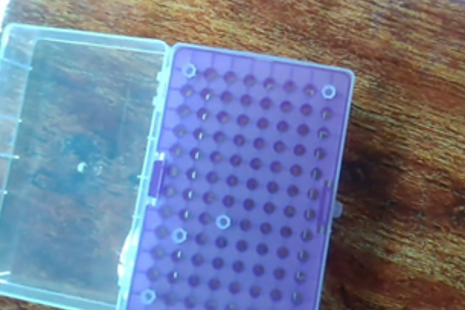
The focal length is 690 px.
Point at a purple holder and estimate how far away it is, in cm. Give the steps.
Location: (226, 249)
Edges: (142, 178), (334, 212)
Apparent size = √((334 - 142)² + (212 - 178)²) = 195 px
Physical size ≈ 8.5 cm
Depth = focal length × physical size / apparent size = 690 × 8.5 / 195 = 30.1 cm
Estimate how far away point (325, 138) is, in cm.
29.8
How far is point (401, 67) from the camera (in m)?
0.347
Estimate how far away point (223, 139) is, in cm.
30.0
